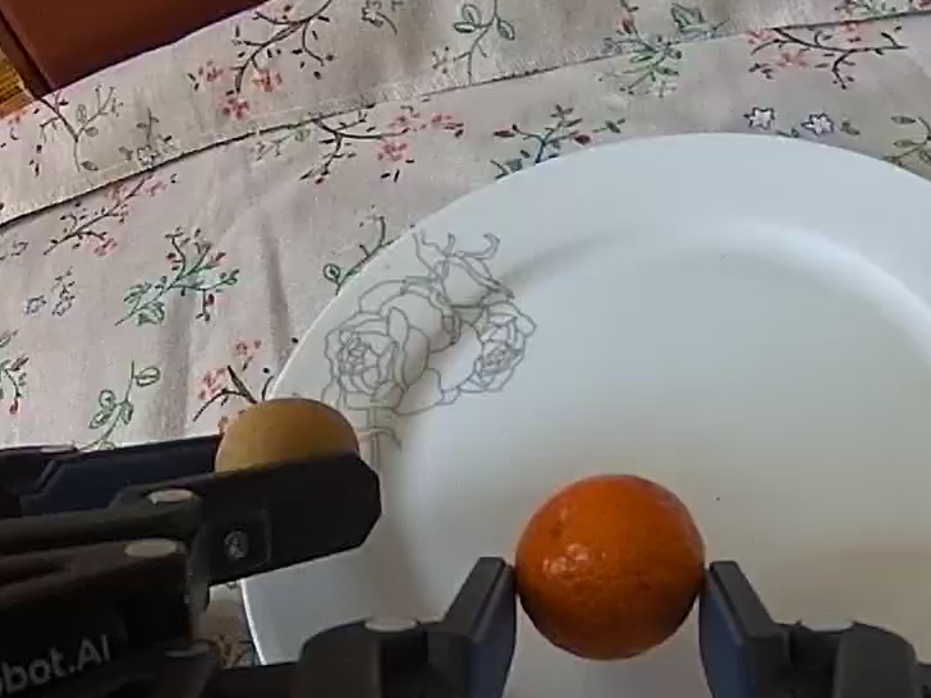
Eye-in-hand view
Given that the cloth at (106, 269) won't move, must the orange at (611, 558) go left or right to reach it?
left
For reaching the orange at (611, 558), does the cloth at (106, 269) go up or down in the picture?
down
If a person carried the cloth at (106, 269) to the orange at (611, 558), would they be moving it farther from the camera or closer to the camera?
closer
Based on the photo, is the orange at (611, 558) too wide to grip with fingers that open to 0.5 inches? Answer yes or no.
Yes
